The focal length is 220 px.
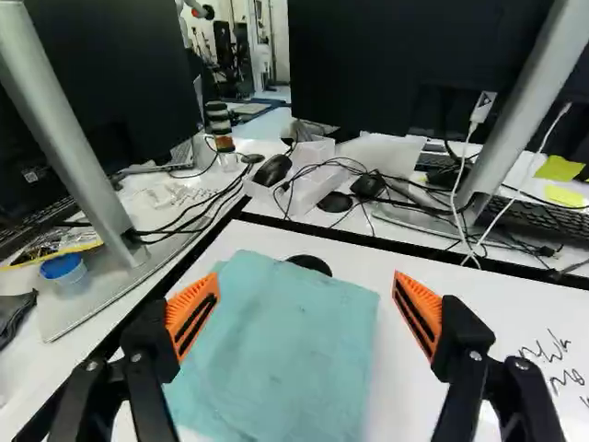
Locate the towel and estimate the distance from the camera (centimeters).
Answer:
[276, 359], 24.4 centimeters

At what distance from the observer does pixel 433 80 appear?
0.368 m

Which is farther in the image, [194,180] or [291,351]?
[194,180]

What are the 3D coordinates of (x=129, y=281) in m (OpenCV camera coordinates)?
(-0.309, 0.091, 0.388)

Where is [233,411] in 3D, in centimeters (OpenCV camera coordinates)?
(-6.8, 17.8, 21.4)

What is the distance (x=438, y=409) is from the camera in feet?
0.731

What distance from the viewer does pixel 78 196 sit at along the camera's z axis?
1.002 ft

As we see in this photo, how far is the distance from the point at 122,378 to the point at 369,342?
23.6 cm

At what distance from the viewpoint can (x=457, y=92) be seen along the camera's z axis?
0.373 metres

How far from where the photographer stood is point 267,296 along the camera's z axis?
301 millimetres

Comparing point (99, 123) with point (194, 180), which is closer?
point (99, 123)

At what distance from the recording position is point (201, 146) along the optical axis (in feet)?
2.620

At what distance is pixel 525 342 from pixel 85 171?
625 mm

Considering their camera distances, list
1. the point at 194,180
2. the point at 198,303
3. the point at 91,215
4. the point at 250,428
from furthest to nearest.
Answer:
the point at 194,180 → the point at 91,215 → the point at 250,428 → the point at 198,303

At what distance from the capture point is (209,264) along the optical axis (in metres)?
0.367

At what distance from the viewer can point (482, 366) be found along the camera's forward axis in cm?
9.7

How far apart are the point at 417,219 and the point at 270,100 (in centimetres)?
476.8

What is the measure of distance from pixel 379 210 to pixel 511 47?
31.2 centimetres
